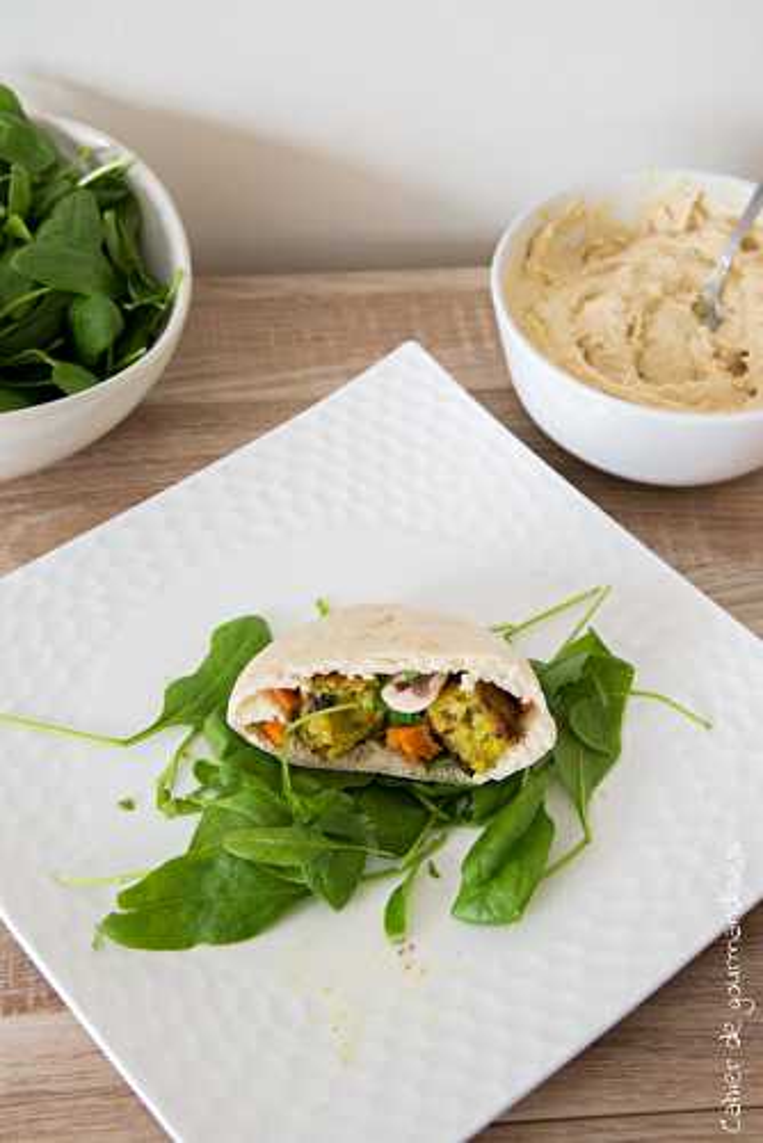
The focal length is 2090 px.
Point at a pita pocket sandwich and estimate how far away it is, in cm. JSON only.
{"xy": [394, 698], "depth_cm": 81.9}
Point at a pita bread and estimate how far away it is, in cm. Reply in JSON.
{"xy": [394, 654], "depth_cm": 80.4}
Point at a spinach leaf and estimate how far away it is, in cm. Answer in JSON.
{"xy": [199, 904], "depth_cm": 77.0}
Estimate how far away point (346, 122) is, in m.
0.98
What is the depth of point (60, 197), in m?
0.92
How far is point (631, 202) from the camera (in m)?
0.97
